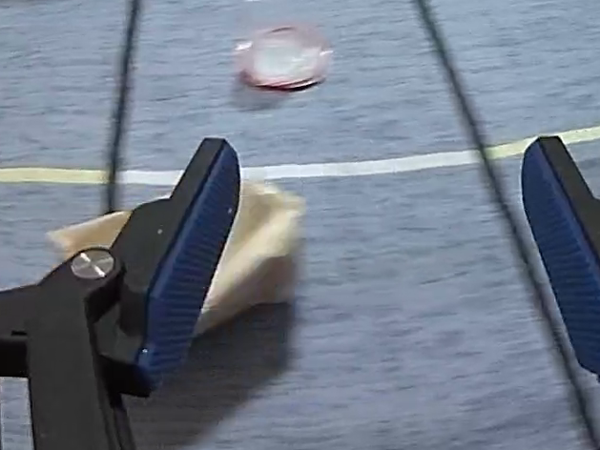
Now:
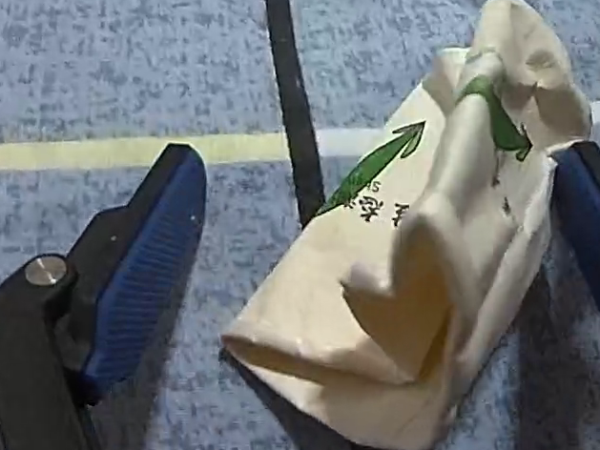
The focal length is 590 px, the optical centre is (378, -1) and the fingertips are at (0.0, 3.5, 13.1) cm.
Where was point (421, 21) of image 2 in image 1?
[202, 115]
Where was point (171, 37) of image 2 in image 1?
[60, 121]
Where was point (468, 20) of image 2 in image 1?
[232, 117]
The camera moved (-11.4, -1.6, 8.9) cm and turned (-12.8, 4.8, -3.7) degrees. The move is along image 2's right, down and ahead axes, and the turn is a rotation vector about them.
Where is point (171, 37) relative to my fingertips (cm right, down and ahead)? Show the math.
Same point in image 1: (60, 121)
Lens distortion: too large to triangulate
Depth ≈ 14.0 cm
Right of the camera ≈ -5.2 cm
Down from the camera ≈ 0.9 cm
From the fingertips = (right, down, depth) - fingertips = (-5.2, 0.9, 14.0) - (0.0, 3.5, 13.1) = (-5.2, -2.6, 0.9) cm
Would the fingertips close on that exact spot? no
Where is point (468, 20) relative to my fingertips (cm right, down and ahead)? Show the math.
Same point in image 1: (232, 117)
Lens distortion: small
Corrected for the turn = (232, 117) rotated by (12.8, -4.8, 3.7) degrees = (178, -26)
Parallax in x = 178 - 468 = -290 px
Pixels from centre = 178 - 378 = -200 px
Depth = (focal length × move right - pixels from centre × move ahead) / parallax = (590 × (-11.4) - (-200) × 8.9) / (-290) = (-6726 - (-1780)) / (-290) = -4946 / (-290) = 17.1 cm
Right of the camera = (x - centre x) × depth / focal length = (468 - 378) × 17.1 / 590 = 2.6 cm
Down from the camera = (y - centre y) × depth / focal length = (20 - (-1)) × 17.1 / 590 = 0.6 cm
From the fingertips = (right, down, depth) - fingertips = (2.6, 0.6, 17.1) - (0.0, 3.5, 13.1) = (2.6, -2.9, 4.0) cm
Would the fingertips close on that exact spot? no
